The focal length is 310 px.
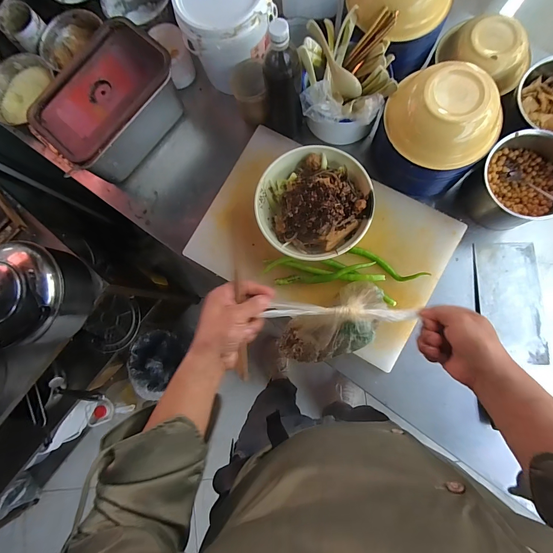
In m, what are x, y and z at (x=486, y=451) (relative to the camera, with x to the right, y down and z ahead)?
(0.368, 0.307, 0.548)

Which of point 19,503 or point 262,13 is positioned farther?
point 19,503

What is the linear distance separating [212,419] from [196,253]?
370 millimetres

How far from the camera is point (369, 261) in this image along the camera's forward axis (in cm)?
62.0

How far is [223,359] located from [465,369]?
0.302 meters

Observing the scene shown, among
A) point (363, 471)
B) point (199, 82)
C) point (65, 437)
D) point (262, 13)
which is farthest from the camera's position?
point (65, 437)

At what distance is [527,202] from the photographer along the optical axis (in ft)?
1.888

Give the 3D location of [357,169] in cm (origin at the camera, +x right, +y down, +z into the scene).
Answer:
(14.7, -19.5, 57.4)

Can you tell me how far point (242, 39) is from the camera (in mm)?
566

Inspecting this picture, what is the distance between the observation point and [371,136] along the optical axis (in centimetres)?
67.7

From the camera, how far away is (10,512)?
128.6cm

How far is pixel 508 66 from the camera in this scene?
1.916 feet

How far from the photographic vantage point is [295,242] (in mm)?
583

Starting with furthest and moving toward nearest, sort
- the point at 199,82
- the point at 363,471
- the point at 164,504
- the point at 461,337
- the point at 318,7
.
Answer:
the point at 199,82, the point at 318,7, the point at 461,337, the point at 164,504, the point at 363,471

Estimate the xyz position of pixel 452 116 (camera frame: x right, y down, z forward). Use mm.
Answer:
(289, -263, 518)

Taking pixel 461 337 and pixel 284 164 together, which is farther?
pixel 284 164

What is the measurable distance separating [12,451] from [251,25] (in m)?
1.293

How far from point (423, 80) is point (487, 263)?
0.361m

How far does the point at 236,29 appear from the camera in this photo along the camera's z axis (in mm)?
539

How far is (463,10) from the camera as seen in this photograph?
148.3 centimetres

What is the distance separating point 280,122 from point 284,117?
1.3 centimetres

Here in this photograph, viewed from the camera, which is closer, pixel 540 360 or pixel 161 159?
pixel 540 360

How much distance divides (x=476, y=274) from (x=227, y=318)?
0.512 metres
